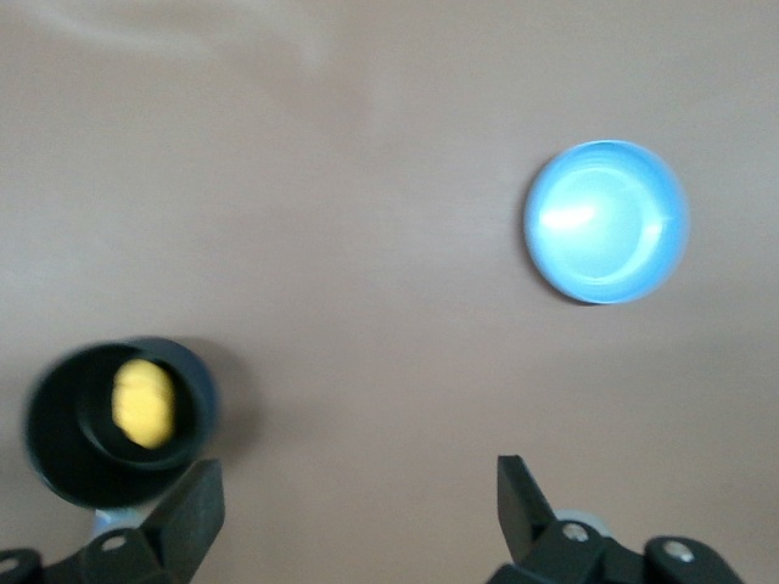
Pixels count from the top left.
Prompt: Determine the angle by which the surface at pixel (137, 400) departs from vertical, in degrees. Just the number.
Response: 86

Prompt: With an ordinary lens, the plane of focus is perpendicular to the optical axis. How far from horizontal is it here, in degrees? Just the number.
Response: 5

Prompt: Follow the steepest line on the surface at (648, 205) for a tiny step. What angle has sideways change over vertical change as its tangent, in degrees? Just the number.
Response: 80

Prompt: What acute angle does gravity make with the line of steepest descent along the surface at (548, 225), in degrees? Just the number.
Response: 77

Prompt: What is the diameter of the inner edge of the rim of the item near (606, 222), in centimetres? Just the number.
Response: 18.7

